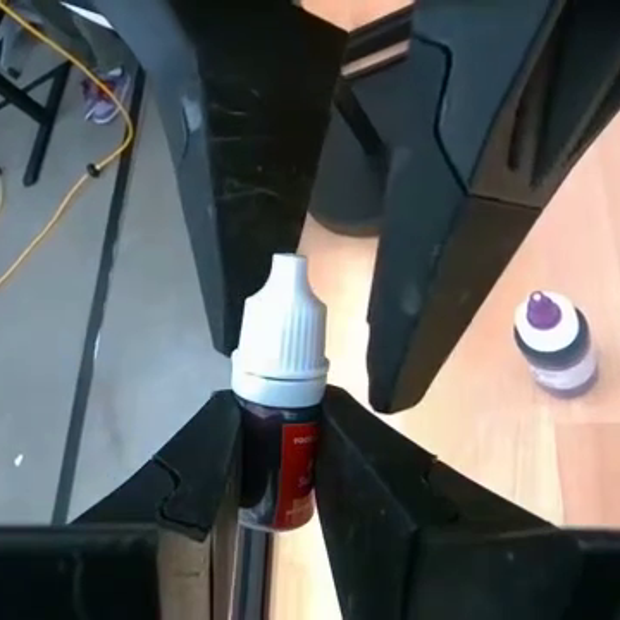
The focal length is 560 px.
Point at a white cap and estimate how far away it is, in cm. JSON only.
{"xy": [283, 328], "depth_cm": 10.3}
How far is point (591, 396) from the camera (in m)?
0.34
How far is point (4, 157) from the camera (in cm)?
302.7
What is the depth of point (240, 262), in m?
0.11
